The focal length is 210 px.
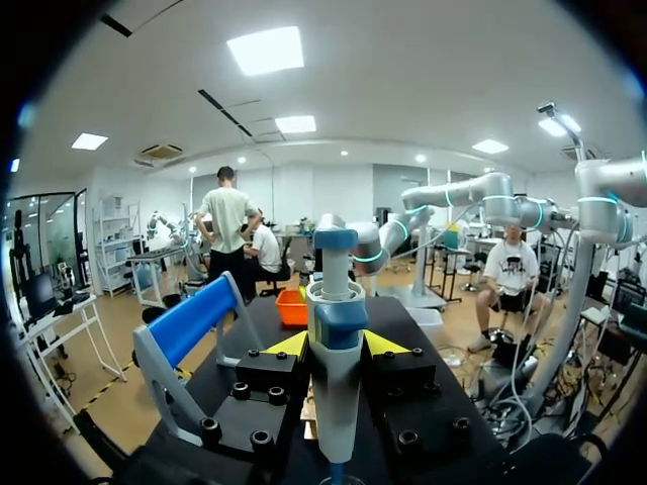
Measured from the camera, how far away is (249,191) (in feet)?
17.563

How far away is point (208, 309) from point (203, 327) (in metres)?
0.041

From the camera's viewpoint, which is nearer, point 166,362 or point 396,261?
point 166,362

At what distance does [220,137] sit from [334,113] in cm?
200.8

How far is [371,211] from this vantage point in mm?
5647

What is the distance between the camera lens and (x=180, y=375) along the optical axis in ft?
3.871

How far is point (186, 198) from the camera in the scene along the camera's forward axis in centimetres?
528.0

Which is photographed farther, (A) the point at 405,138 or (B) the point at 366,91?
(A) the point at 405,138

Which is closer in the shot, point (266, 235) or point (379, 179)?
point (266, 235)

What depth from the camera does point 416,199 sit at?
874 millimetres

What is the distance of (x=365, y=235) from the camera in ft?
2.118

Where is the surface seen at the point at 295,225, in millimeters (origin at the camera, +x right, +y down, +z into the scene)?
(-767, -542, 4348)

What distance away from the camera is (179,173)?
4245 millimetres

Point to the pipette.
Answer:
(336, 399)

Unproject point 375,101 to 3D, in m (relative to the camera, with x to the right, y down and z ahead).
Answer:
(0.549, -1.954, 2.243)

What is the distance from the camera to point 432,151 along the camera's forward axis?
3843 mm

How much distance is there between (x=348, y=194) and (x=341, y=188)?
24.6 centimetres

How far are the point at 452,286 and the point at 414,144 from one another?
9.533ft
